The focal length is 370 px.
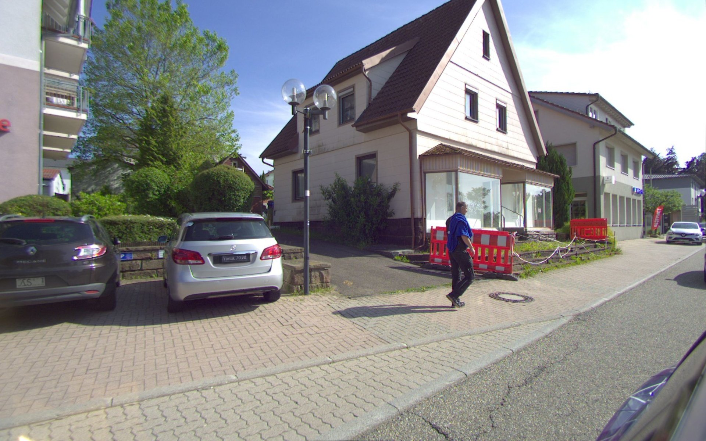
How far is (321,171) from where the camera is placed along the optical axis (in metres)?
15.5

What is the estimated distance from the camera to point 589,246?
14.7 metres

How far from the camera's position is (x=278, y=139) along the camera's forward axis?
18452 millimetres

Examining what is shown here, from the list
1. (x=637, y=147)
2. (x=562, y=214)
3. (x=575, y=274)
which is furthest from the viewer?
(x=637, y=147)

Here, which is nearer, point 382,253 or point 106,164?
point 382,253

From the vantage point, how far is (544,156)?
19606 mm

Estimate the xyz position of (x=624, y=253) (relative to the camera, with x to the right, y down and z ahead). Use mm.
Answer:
(11535, 1510, 15258)

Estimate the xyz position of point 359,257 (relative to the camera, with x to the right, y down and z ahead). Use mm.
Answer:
(309, 1148, 10597)

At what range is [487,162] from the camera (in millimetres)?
12611

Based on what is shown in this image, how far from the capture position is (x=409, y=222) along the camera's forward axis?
1196 centimetres

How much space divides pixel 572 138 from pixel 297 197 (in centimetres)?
1773

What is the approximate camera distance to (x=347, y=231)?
12918mm

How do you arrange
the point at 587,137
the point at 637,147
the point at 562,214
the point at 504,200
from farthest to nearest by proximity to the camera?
the point at 637,147 → the point at 587,137 → the point at 562,214 → the point at 504,200

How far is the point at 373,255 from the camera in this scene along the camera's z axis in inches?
430

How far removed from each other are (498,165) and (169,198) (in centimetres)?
1206

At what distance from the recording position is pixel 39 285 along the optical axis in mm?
4716

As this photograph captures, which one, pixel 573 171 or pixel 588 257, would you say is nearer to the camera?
pixel 588 257

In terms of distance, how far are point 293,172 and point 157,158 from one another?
35.1 feet

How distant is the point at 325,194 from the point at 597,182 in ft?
58.7

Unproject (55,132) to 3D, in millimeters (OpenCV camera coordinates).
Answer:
(-13261, -3658, 16527)

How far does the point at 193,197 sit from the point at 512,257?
945 cm

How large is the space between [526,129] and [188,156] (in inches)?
861

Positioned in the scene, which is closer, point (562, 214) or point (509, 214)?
point (509, 214)
